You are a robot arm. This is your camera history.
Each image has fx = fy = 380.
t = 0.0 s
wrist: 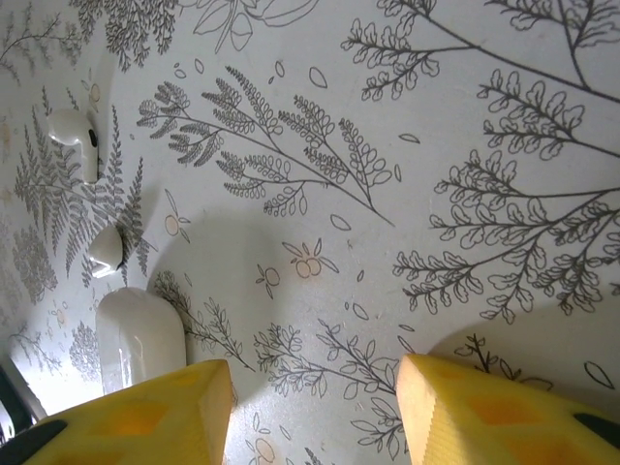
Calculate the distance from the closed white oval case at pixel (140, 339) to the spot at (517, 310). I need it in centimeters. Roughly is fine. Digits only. 12
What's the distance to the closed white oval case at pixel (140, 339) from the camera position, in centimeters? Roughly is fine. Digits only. 13
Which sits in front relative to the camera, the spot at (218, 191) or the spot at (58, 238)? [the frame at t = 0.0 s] spot at (218, 191)
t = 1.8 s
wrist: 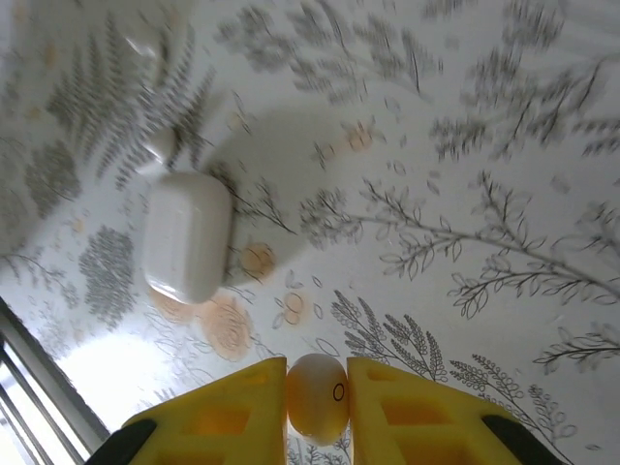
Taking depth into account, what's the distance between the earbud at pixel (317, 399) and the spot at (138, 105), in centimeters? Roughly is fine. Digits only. 19
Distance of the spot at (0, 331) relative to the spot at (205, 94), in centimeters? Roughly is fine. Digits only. 28
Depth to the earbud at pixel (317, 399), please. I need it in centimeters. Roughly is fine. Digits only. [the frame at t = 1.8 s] 8
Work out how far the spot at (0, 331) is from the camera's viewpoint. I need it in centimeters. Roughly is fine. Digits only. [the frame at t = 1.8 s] 31
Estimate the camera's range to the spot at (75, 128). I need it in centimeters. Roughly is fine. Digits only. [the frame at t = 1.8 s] 24
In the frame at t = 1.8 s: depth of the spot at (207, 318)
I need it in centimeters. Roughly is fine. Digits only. 19
